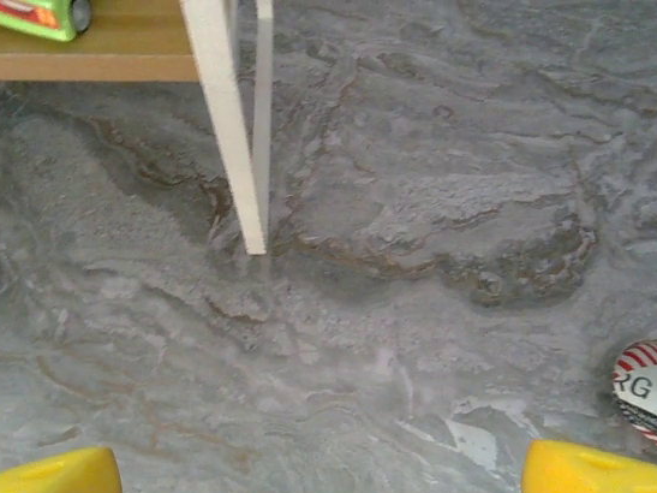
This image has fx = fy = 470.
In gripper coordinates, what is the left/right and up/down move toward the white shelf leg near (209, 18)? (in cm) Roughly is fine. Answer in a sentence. To line the gripper up with the white shelf leg near (209, 18) in its own frame, it should move 3cm left and 9cm up.
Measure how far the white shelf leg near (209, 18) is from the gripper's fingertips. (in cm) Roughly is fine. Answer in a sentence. Right now, the white shelf leg near (209, 18) is 12cm from the gripper tips.
